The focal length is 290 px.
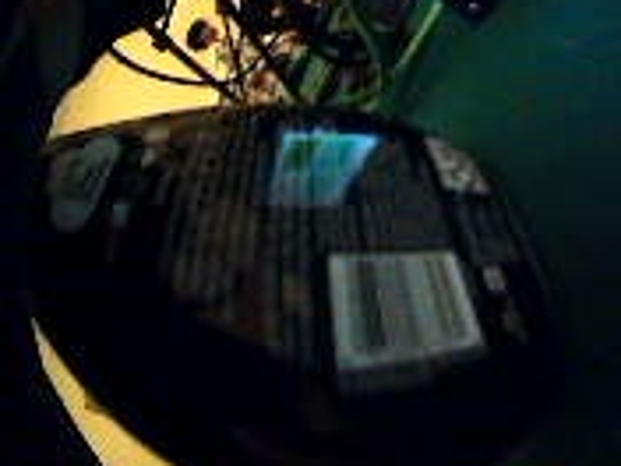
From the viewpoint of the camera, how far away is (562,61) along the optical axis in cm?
7.4

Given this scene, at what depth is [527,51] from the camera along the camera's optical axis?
89 millimetres

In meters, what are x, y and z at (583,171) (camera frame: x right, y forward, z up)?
(0.102, 0.072, 0.021)

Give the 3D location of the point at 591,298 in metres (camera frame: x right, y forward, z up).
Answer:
(0.099, 0.070, -0.032)

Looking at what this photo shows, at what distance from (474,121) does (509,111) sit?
0.084 ft

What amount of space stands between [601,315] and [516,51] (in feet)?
0.435

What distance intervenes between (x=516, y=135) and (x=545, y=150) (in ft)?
0.061

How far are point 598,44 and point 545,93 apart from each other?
36mm

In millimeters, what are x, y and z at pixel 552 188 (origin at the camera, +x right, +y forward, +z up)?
(98, 88, 16)

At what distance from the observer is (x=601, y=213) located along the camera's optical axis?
0.066 metres

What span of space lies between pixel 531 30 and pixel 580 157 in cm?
7.3

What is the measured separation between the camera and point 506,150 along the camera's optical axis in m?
0.112

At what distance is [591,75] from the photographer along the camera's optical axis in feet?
0.206

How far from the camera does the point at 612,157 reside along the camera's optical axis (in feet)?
0.196

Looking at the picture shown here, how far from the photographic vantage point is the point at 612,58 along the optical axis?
5.1 centimetres

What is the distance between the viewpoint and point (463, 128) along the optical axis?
0.141 meters

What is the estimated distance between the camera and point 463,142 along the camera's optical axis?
141 millimetres
